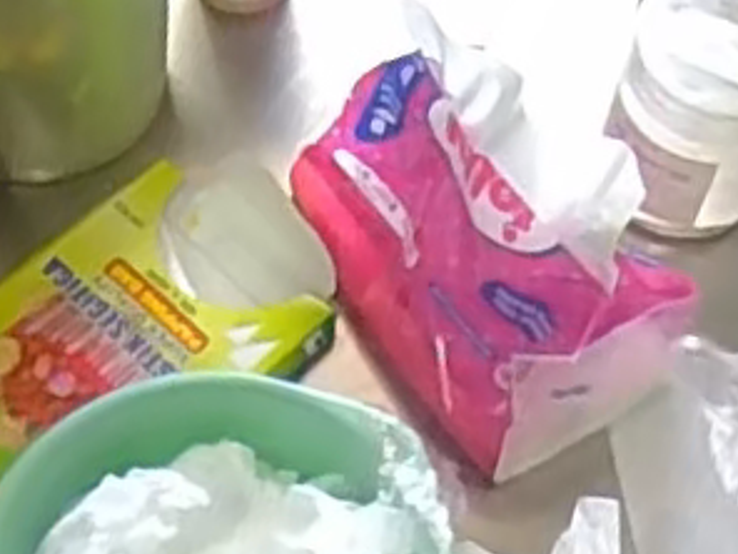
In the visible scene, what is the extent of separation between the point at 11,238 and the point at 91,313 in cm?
8.5

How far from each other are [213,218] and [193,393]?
14.3 centimetres

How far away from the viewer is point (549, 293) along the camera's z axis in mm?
608

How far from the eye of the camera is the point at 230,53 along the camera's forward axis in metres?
0.778

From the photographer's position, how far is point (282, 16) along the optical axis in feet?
2.539

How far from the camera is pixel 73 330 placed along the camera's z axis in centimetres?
66.3

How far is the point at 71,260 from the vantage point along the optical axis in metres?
0.676

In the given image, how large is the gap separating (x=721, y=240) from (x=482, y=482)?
0.593ft

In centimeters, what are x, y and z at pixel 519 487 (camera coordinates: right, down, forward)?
(7.0, 9.8, 65.9)

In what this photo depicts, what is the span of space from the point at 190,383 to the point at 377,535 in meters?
0.100

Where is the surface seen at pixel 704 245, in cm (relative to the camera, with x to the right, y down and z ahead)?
(16.9, -1.5, 71.9)

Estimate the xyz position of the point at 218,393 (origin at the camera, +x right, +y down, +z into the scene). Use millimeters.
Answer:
(-63, 49, 596)

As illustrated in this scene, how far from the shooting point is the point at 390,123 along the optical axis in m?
0.665

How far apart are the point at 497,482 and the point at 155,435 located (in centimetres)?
15.8

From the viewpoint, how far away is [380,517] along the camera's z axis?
576 millimetres

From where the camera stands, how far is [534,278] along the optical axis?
0.611m

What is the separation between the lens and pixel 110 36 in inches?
26.26
